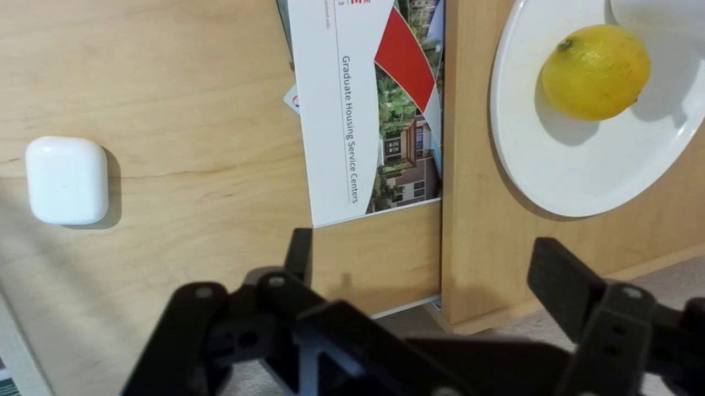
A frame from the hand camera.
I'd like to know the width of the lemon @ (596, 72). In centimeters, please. That'd be about 7.0 cm.
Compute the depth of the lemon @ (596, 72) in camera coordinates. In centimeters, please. The lemon @ (596, 72) sits about 29.1 cm away.
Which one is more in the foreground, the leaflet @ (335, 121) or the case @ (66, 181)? The case is in front.
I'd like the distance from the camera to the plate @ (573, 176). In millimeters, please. Close to 386 mm.
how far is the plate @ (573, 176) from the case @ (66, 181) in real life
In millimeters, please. Close to 416 mm.
